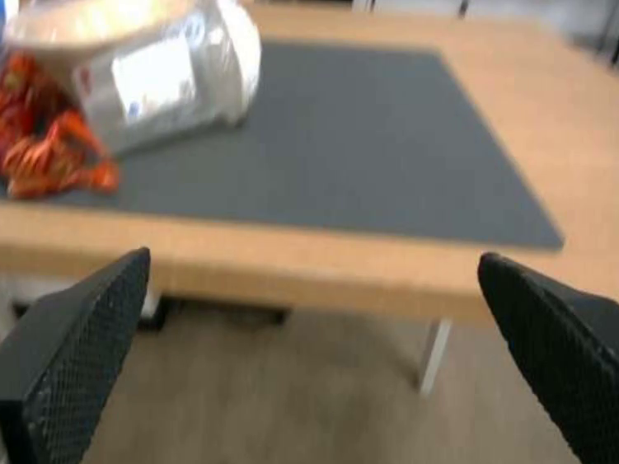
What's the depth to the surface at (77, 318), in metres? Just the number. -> 0.078
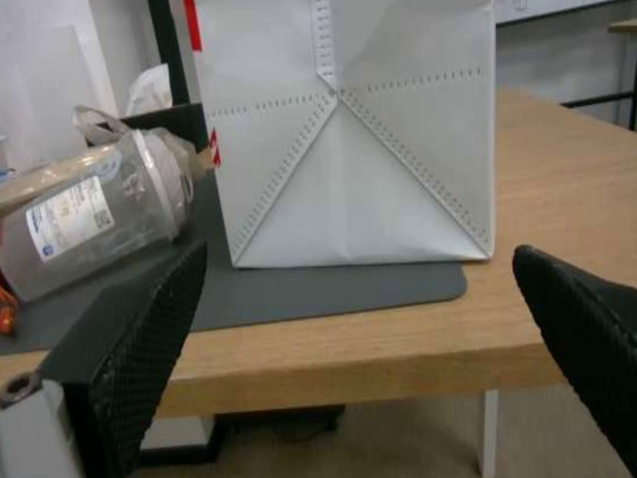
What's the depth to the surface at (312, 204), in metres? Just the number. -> 0.265
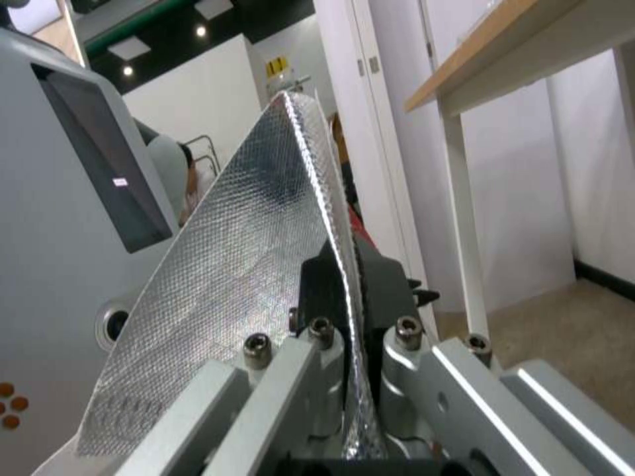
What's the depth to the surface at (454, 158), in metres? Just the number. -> 0.876
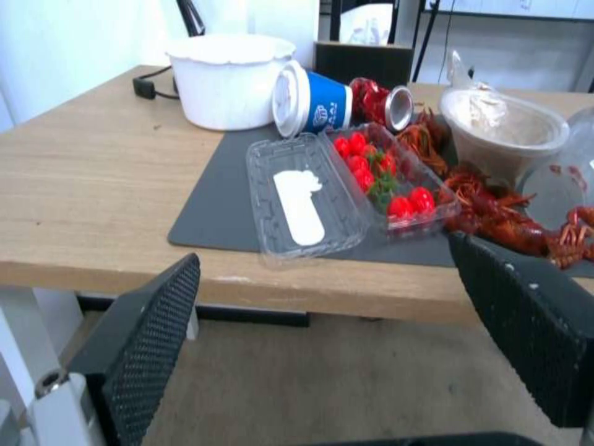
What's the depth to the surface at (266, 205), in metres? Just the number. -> 0.334
